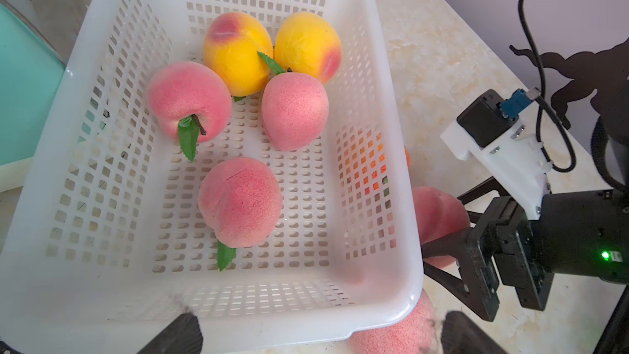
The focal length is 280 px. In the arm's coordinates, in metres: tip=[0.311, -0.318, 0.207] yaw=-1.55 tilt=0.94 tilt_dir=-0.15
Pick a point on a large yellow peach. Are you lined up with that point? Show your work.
Large yellow peach: pixel (308, 47)
Spot straight below the gripper: (287, 324)
Error right in the image ~ 0.014 m
Error up in the image ~ 0.250 m
Image right, in the arm's axes = (cos(yaw), sin(yaw)) = (cos(-1.55), sin(-1.55)) = (0.021, -1.000)
Image up, in the arm's axes = (-sin(yaw), cos(yaw)) = (1.000, 0.021)
Move = error right * image right + error up * image up = 0.014 * (0.021, -1.000) + 0.250 * (1.000, 0.021) = (0.250, -0.009) m
Target = tip + move = (0.311, -0.318) + (0.250, -0.009) = (0.561, -0.327) m
Length of the move = sqrt(0.250**2 + (-0.009)**2) = 0.250 m
Lined up (within 0.02 m)? 0.250 >= 0.02, so no
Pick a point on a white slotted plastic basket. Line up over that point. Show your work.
White slotted plastic basket: pixel (108, 257)
Spot straight below the gripper: (287, 324)
Error right in the image ~ -0.135 m
Error up in the image ~ 0.044 m
Image right, in the arm's axes = (cos(yaw), sin(yaw)) = (cos(-1.55), sin(-1.55)) = (0.021, -1.000)
Image up, in the arm's axes = (-sin(yaw), cos(yaw)) = (1.000, 0.021)
Move = error right * image right + error up * image up = -0.135 * (0.021, -1.000) + 0.044 * (1.000, 0.021) = (0.041, 0.136) m
Target = tip + move = (0.311, -0.318) + (0.041, 0.136) = (0.352, -0.182) m
Length of the move = sqrt(0.041**2 + 0.136**2) = 0.142 m
Lined up before the move (within 0.02 m)? 0.142 >= 0.02, so no
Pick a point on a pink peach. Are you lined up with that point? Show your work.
Pink peach: pixel (188, 90)
Spot straight below the gripper: (287, 324)
Error right in the image ~ -0.093 m
Error up in the image ~ 0.174 m
Image right, in the arm's axes = (cos(yaw), sin(yaw)) = (cos(-1.55), sin(-1.55)) = (0.021, -1.000)
Image up, in the arm's axes = (-sin(yaw), cos(yaw)) = (1.000, 0.021)
Move = error right * image right + error up * image up = -0.093 * (0.021, -1.000) + 0.174 * (1.000, 0.021) = (0.172, 0.097) m
Target = tip + move = (0.311, -0.318) + (0.172, 0.097) = (0.483, -0.221) m
Length of the move = sqrt(0.172**2 + 0.097**2) = 0.197 m
Lined up (within 0.02 m)? 0.197 >= 0.02, so no
